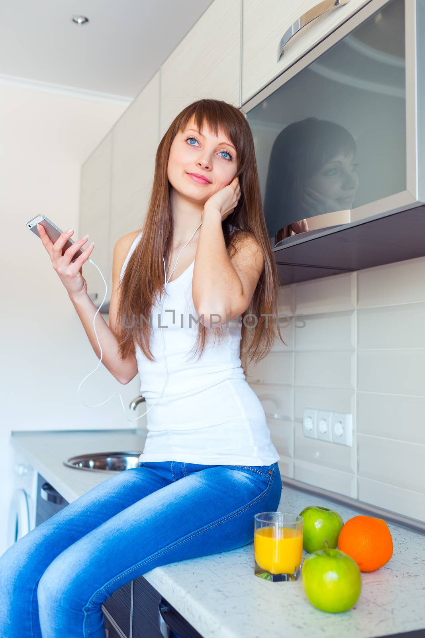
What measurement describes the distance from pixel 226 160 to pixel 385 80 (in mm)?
379

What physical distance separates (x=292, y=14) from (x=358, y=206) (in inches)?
17.1

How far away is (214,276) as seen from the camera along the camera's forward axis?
94 centimetres

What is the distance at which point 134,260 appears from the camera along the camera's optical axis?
3.90 ft

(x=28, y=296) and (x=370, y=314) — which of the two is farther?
(x=28, y=296)

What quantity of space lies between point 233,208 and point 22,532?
5.05 feet

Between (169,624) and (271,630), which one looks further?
(169,624)

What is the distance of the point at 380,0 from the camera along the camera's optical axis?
2.78 feet

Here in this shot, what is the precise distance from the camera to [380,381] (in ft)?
4.15

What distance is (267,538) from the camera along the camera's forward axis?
0.80 meters

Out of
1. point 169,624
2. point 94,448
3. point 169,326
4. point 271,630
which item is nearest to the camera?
point 271,630

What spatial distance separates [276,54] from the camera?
1.14m

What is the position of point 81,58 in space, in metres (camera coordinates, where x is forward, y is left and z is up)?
(2.42, 0.55, 1.10)

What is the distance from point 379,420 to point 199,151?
2.28 ft

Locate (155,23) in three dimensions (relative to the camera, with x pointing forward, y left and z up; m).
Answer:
(2.16, 0.21, 1.11)

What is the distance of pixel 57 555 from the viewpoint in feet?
2.92

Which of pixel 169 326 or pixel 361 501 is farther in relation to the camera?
pixel 361 501

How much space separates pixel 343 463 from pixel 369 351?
0.28 meters

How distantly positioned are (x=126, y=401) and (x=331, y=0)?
80.6 inches

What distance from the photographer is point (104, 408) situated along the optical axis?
8.73 ft

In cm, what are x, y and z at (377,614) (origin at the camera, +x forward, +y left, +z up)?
(71, -20, -37)

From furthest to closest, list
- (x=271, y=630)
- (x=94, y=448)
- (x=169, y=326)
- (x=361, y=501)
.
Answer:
(x=94, y=448), (x=361, y=501), (x=169, y=326), (x=271, y=630)

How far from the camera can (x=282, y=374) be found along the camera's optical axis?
63.8 inches
